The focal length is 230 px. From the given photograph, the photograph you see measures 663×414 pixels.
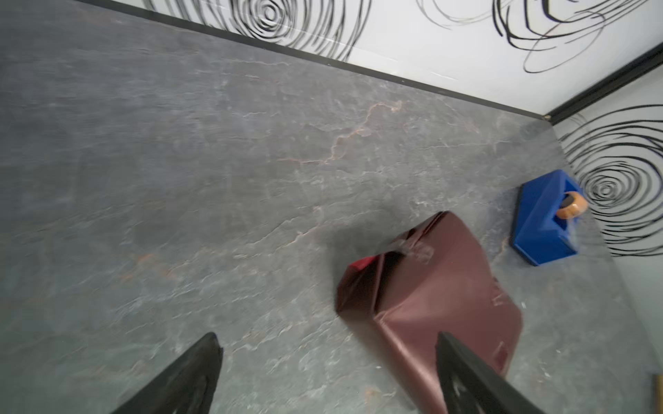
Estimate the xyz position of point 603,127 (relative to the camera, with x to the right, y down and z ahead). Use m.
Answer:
(0.674, -0.189, 0.567)

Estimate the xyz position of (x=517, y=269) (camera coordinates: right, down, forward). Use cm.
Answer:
(31.4, 9.4, 38.7)

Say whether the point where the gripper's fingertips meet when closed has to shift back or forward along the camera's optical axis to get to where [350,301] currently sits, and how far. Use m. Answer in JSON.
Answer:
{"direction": "forward", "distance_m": 0.147}

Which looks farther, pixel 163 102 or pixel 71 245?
pixel 163 102

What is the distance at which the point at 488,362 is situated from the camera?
0.695 feet

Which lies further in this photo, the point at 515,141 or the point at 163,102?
the point at 515,141

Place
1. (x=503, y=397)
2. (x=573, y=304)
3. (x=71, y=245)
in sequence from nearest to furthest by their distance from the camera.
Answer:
(x=503, y=397), (x=71, y=245), (x=573, y=304)

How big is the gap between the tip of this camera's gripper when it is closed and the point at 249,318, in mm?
166

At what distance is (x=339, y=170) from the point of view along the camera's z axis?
12.79 inches

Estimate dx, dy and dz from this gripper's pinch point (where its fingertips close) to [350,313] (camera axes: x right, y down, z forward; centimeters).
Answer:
(2.2, 5.0, 14.3)

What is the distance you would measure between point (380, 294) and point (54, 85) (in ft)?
1.245

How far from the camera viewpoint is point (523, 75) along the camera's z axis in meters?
0.513

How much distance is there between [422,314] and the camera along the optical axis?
205mm

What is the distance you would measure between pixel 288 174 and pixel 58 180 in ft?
0.703

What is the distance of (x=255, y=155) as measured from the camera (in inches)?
11.36

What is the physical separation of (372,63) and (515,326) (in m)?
0.440

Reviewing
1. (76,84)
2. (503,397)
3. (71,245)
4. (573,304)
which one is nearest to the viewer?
(503,397)

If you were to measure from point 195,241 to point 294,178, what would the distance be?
129 mm

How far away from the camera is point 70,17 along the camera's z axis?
0.264 meters

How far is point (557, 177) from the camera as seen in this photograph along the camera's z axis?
40.4 centimetres

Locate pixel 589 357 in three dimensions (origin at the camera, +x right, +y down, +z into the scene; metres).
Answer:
(0.432, 0.229, 0.382)

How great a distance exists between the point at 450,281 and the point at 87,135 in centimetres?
38.1

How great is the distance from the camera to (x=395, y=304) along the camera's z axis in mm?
201

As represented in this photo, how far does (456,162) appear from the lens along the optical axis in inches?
16.56

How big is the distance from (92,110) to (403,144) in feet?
1.312

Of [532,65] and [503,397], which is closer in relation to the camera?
[503,397]

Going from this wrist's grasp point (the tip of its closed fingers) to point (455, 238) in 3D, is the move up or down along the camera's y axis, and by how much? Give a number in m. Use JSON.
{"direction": "up", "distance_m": 0.022}
